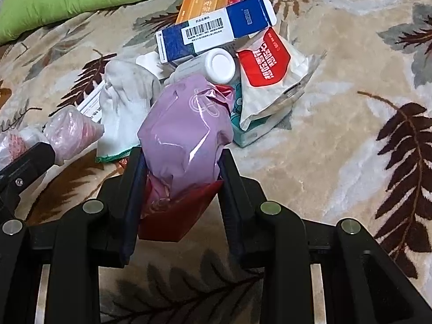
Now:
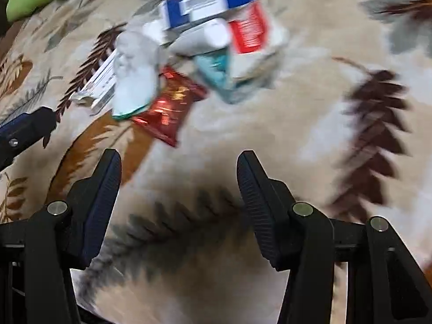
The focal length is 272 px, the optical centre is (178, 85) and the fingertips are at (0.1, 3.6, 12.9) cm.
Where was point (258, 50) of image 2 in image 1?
[275, 82]
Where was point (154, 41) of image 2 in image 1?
[149, 73]
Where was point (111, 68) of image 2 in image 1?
[97, 102]
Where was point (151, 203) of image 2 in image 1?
[143, 267]
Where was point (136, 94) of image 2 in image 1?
[125, 133]
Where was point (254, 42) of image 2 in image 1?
[270, 73]
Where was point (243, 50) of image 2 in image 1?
[257, 83]
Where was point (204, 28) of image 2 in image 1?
[206, 61]
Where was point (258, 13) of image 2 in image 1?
[273, 41]
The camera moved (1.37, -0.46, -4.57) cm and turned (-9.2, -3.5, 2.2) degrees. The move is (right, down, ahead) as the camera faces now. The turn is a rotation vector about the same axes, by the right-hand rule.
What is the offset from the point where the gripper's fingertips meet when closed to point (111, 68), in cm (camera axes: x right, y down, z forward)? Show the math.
In image 1: (97, 102)
Lens distortion: small
Without the rotation = (97, 102) rotated by (9.2, 3.5, -2.2) degrees = (115, 61)
Shift in y = 61 - 68 = -7 px, too small to triangulate
Estimated depth ≈ 35.7 cm
Right of the camera = (x - centre x) × depth / focal length = (111 - 178) × 35.7 / 272 = -8.8 cm
Down from the camera = (y - centre y) × depth / focal length = (68 - 85) × 35.7 / 272 = -2.2 cm
Offset = (right, down, depth) - fingertips = (-8.8, -2.2, 35.7) - (0.1, 3.6, 12.9) = (-8.9, -5.8, 22.8) cm
Is that point where the fingertips would close? no
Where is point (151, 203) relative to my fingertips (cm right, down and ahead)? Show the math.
In image 1: (143, 267)
Lens distortion: too large to triangulate
Estimated depth ≈ 22.4 cm
Right of the camera ≈ -2.4 cm
Down from the camera ≈ 10.5 cm
Offset = (right, down, depth) - fingertips = (-2.4, 10.5, 22.4) - (0.1, 3.6, 12.9) = (-2.5, 6.9, 9.5) cm
Is that point where the fingertips would close? no
